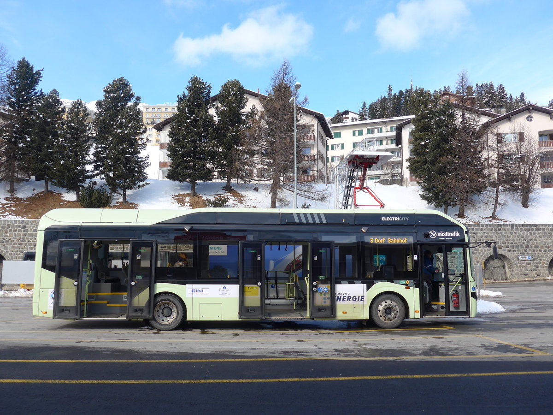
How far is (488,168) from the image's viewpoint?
1471 inches

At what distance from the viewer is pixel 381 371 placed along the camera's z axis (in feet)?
21.6

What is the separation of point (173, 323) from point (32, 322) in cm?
470

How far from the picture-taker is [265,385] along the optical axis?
5840 mm

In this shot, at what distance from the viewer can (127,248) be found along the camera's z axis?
35.7ft

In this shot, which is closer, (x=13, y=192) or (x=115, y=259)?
(x=115, y=259)

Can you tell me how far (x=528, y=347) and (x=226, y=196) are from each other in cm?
3052

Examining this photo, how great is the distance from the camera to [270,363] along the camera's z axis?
281 inches

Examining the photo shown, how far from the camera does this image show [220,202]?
3198cm

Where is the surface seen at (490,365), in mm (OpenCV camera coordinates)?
(3771, 2781, 7012)

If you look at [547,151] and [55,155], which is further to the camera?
[547,151]

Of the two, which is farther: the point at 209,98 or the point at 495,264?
the point at 209,98

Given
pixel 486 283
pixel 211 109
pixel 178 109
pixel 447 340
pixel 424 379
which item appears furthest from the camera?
pixel 211 109

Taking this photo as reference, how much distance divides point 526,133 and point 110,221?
50543 millimetres

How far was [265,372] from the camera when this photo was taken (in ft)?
21.5

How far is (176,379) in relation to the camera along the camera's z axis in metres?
6.07

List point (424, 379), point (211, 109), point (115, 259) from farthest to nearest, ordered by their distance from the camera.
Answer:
point (211, 109)
point (115, 259)
point (424, 379)

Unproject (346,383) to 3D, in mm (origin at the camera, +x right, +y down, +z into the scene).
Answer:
(1050, 2628, 5949)

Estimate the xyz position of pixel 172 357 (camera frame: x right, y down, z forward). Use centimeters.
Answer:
(-195, 281, 745)

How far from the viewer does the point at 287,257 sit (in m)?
11.6

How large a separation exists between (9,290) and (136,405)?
21.2 m

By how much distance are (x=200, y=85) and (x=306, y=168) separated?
1280 cm

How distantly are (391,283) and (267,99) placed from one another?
86.7 feet
